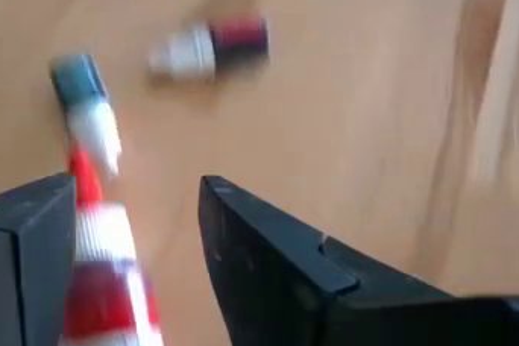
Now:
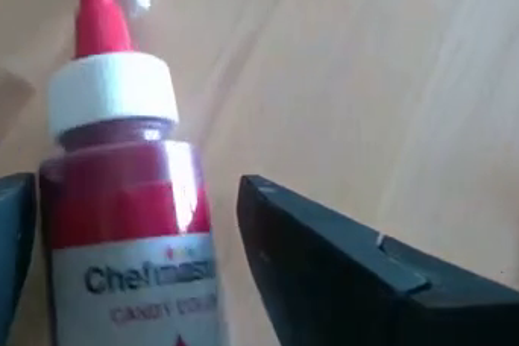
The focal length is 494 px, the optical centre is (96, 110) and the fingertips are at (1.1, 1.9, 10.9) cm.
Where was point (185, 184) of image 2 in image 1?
[141, 300]
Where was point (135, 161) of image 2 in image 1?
[109, 288]
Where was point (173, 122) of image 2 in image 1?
[132, 259]
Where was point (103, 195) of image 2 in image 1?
[87, 309]
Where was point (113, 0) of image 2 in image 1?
[91, 171]
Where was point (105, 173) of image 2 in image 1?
[91, 295]
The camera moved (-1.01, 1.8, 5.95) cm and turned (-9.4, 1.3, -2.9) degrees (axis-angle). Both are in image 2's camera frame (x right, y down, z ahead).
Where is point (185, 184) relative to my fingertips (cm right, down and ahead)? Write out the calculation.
Match in image 1: (141, 300)
Lens distortion: small
With the camera's turn undone = (141, 300) rotated by (9.4, -1.3, 2.9) degrees = (121, 213)
Parallax in x = 121 - 185 = -64 px
Pixels from centre = 121 - 96 = 25 px
Depth = (focal length × move right - pixels from centre × move ahead) / parallax = (494 × (-1.01) - 25 × 5.95) / (-64) = (-498.94 - 148.75) / (-64) = -647.69 / (-64) = 10.1 cm
Right of the camera = (x - centre x) × depth / focal length = (185 - 96) × 10.1 / 494 = 1.8 cm
Down from the camera = (y - centre y) × depth / focal length = (184 - 110) × 10.1 / 494 = 1.5 cm
From the fingertips = (right, down, depth) - fingertips = (1.8, 1.5, 10.1) - (1.1, 1.9, 10.9) = (0.7, -0.4, -0.8) cm
Would closing now pinch that exact spot? yes
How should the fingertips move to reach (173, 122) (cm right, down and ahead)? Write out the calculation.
Match in image 1: (132, 259)
Lens distortion: small
With the camera's turn undone = (132, 259) rotated by (9.4, -1.3, 2.9) degrees = (114, 175)
Parallax in x = 114 - 173 = -59 px
Pixels from centre = 114 - 96 = 18 px
Depth = (focal length × move right - pixels from centre × move ahead) / parallax = (494 × (-1.01) - 18 × 5.95) / (-59) = (-498.94 - 107.1) / (-59) = -606.04 / (-59) = 10.3 cm
Right of the camera = (x - centre x) × depth / focal length = (173 - 96) × 10.3 / 494 = 1.6 cm
Down from the camera = (y - centre y) × depth / focal length = (122 - 110) × 10.3 / 494 = 0.3 cm
From the fingertips = (right, down, depth) - fingertips = (1.6, 0.3, 10.3) - (1.1, 1.9, 10.9) = (0.5, -1.6, -0.6) cm
Would closing now pinch that exact spot? maybe
